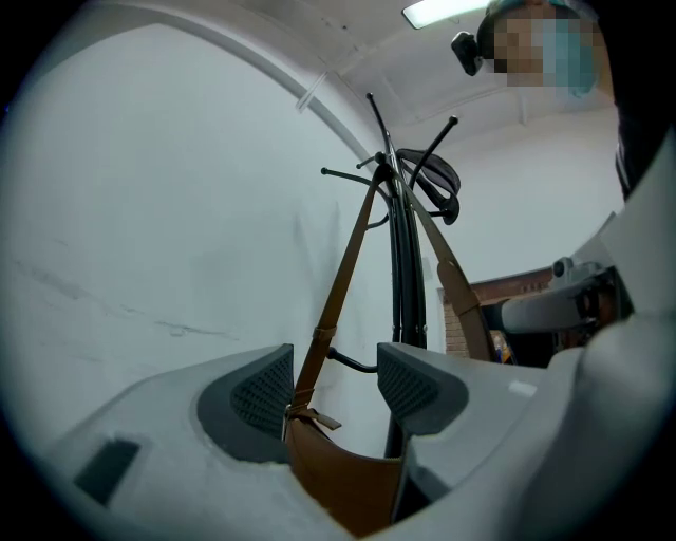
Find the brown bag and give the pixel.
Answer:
(342, 481)

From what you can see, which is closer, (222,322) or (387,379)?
(387,379)

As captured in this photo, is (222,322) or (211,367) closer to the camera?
(211,367)

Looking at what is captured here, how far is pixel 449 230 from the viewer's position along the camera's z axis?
1289 millimetres

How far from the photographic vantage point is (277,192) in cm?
42.9

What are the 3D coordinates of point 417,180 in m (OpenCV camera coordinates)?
(0.246, -0.278, 0.429)

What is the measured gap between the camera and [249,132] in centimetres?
37.4

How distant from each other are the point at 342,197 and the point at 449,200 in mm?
456

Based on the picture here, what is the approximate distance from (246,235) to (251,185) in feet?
0.484

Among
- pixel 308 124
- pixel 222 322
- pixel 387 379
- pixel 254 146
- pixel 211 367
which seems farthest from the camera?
pixel 308 124

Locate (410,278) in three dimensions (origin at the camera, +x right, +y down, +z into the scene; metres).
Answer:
(0.127, 0.016, 0.268)

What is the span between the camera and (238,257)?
32.2 centimetres

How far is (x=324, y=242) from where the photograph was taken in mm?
542

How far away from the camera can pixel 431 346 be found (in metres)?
1.046

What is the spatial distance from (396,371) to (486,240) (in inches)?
63.42

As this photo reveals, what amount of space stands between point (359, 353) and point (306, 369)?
47.6 cm

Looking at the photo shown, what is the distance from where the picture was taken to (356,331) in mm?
579

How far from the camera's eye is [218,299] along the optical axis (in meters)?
0.273
